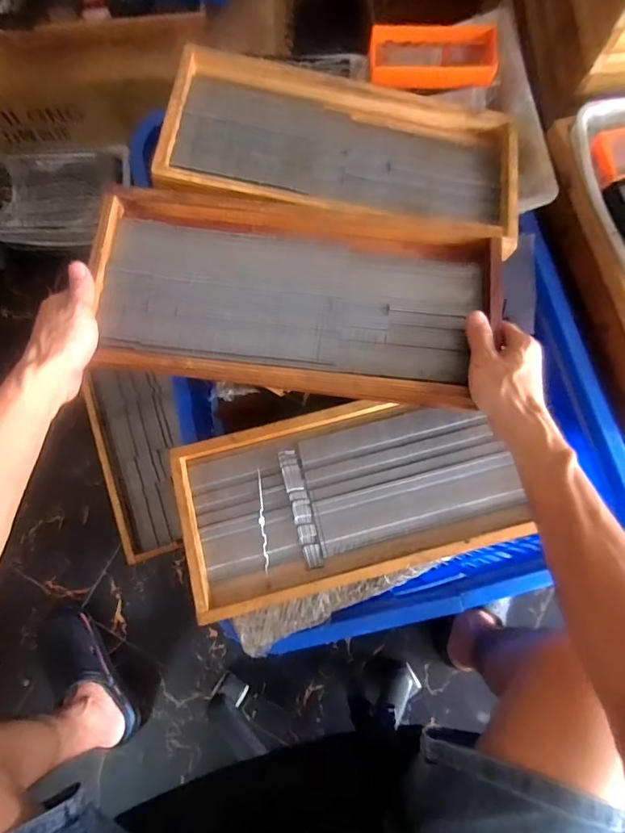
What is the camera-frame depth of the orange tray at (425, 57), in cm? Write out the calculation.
Edge pixels: (368, 58), (497, 54)
True span parallel to the image plane ≈ 17.7 cm
Apparent span = √((497 − 368)² + (58 − 54)²) = 129 px
Focal length ≈ 460 px
Depth = focal length × true span / apparent span = 460 × 17.7 / 129 = 63.1 cm
